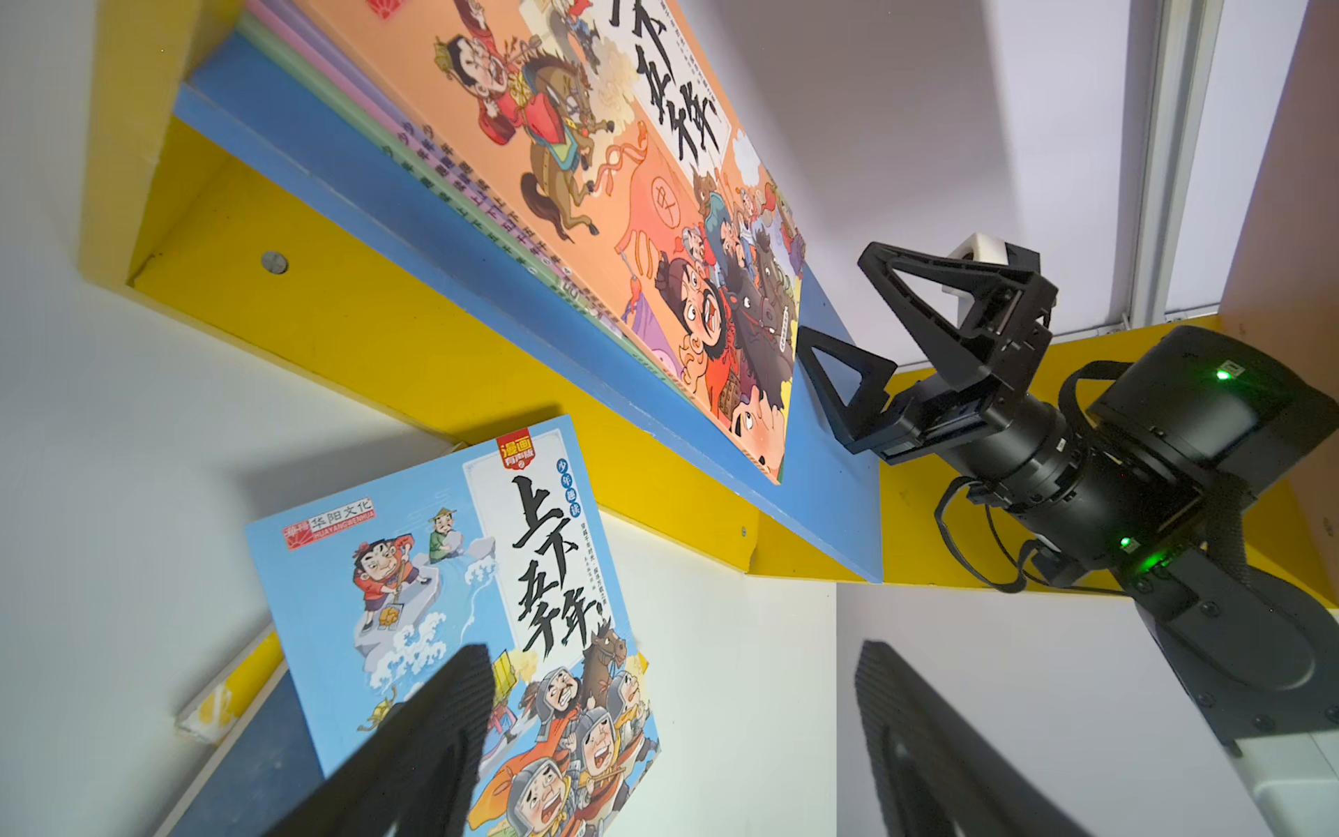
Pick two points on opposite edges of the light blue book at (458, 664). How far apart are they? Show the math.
Actual size ≈ 17.9 cm
Edges: (302, 712), (626, 613)
Size in pixels = √((626 − 302)² + (712 − 613)²) = 339 px
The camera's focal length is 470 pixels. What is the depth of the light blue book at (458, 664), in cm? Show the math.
Depth = focal length × actual size / size in pixels = 470 × 17.9 / 339 = 24.8 cm
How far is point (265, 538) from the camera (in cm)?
18.4
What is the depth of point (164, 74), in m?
0.094
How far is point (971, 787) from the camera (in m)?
0.061
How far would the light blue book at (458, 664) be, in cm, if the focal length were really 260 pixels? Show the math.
Depth = focal length × actual size / size in pixels = 260 × 17.9 / 339 = 13.7 cm
